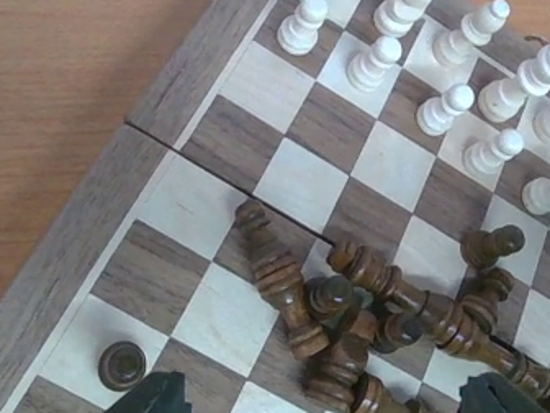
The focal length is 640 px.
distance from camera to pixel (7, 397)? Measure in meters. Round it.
Around 0.20 meters
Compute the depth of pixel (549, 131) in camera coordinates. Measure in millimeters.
Around 284 millimeters
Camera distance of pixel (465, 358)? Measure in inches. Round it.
Around 9 inches
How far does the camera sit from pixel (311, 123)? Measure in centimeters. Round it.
Around 26 centimeters
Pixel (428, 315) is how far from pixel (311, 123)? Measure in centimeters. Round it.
Around 9 centimeters
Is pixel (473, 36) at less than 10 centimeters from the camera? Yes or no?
No
